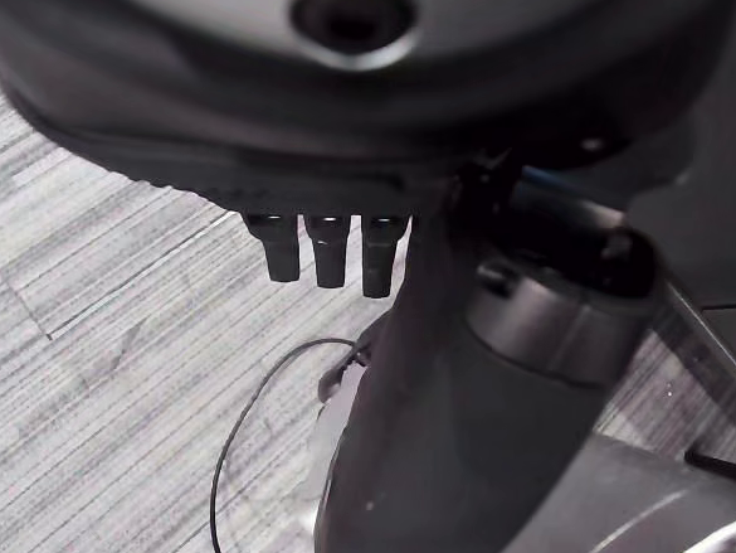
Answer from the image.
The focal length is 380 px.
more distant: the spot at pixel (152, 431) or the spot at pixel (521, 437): the spot at pixel (152, 431)
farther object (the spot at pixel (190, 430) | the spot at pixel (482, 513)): the spot at pixel (190, 430)
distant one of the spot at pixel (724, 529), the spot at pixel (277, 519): the spot at pixel (277, 519)
